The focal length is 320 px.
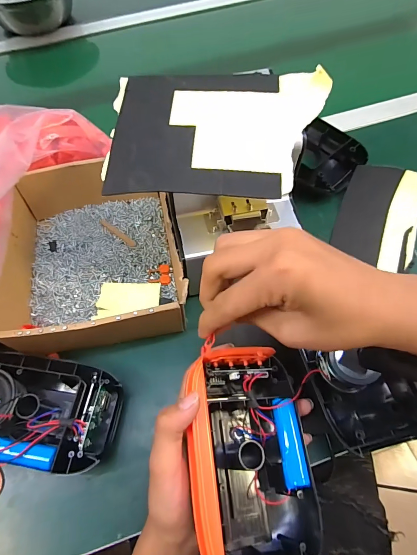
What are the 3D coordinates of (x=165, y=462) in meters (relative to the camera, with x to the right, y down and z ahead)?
(-0.031, 0.131, 0.218)

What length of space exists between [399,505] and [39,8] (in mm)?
1606

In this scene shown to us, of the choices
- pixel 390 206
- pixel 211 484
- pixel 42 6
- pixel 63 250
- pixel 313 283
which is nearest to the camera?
pixel 313 283

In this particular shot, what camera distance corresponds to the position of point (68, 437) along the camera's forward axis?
0.878 feet

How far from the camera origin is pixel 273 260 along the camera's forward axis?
187 millimetres

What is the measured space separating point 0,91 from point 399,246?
1.11 meters

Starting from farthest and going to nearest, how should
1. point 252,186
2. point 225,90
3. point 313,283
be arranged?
point 225,90 > point 252,186 > point 313,283

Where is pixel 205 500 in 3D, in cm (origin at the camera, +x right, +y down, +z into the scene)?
(-0.2, 15.0, 20.6)

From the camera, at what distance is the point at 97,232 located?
418mm

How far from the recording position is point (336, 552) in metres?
0.40

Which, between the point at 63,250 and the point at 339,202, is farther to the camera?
the point at 339,202

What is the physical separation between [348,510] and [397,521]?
32.12 inches

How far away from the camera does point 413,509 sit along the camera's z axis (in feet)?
3.15

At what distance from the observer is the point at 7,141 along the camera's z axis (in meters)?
0.34

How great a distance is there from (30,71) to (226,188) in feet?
2.54

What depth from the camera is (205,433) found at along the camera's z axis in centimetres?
23.0

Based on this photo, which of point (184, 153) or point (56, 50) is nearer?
point (184, 153)

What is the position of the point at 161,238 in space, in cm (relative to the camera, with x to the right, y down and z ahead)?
(-6.0, -4.8, 40.9)

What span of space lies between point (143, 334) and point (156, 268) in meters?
0.09

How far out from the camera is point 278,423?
265 mm

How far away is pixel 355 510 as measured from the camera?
443mm

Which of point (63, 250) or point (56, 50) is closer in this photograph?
point (63, 250)

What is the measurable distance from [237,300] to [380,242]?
1.003ft
